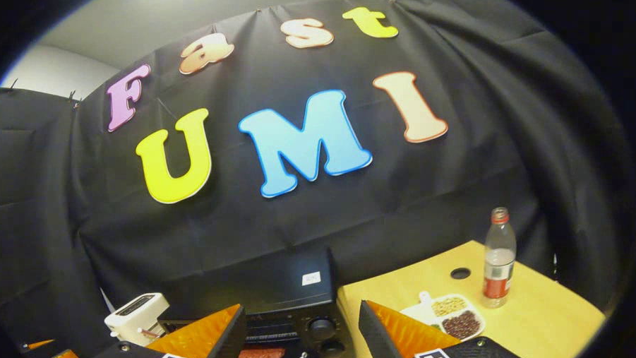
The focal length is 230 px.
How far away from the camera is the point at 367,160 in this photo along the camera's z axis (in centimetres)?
64.3

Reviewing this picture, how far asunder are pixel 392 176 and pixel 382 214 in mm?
126

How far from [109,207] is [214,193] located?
21.20 inches

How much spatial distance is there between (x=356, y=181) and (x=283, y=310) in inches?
18.04

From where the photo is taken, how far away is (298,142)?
0.654 metres

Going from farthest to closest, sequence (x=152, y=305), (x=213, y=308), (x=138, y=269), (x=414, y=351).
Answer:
(x=138, y=269)
(x=152, y=305)
(x=213, y=308)
(x=414, y=351)

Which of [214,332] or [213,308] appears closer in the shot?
[214,332]

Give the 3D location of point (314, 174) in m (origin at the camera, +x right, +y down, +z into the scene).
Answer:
(-0.010, -0.016, 0.645)

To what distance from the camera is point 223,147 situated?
2.185 feet

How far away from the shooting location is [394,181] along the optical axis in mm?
634

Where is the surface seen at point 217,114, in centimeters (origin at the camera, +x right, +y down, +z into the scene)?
(-32.5, -25.7, 67.6)

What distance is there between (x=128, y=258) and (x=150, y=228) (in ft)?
0.664

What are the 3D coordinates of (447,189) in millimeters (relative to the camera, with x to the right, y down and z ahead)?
(406, 22, 627)

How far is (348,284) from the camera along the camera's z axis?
57.2cm

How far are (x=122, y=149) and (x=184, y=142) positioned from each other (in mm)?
332

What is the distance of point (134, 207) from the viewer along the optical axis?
25.55 inches

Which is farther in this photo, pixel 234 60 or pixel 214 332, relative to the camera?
pixel 234 60

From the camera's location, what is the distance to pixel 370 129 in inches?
25.74

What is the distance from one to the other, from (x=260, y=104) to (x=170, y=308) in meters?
0.675

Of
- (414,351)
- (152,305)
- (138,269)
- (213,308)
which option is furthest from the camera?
(138,269)

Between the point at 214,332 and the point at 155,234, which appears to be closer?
the point at 214,332

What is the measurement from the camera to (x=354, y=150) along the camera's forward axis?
64.7cm

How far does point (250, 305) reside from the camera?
0.926ft
